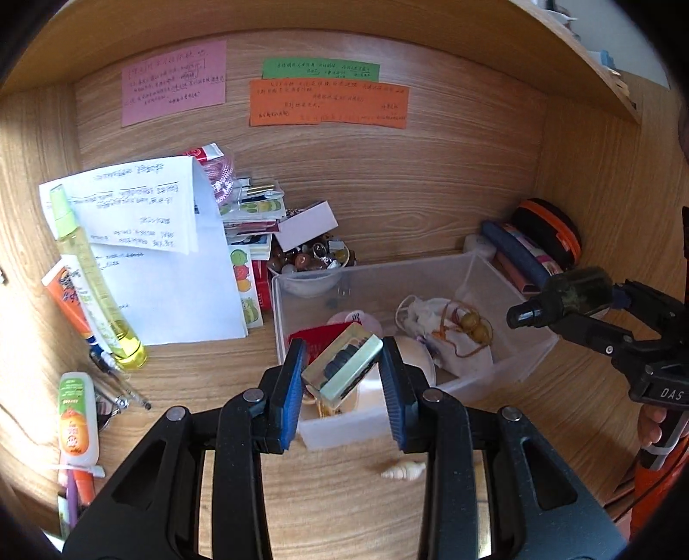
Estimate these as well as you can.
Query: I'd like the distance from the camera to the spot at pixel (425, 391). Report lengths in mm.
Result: It's roughly 79 mm from the lens.
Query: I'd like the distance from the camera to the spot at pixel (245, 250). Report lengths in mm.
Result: It's roughly 245 mm from the lens.
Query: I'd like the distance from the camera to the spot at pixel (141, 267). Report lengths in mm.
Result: It's roughly 206 mm from the lens.
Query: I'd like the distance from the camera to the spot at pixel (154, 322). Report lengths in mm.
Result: It's roughly 242 mm from the lens.
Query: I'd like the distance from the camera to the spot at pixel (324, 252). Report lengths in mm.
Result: It's roughly 319 mm from the lens.
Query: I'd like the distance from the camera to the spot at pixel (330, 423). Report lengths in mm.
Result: It's roughly 145 mm from the lens.
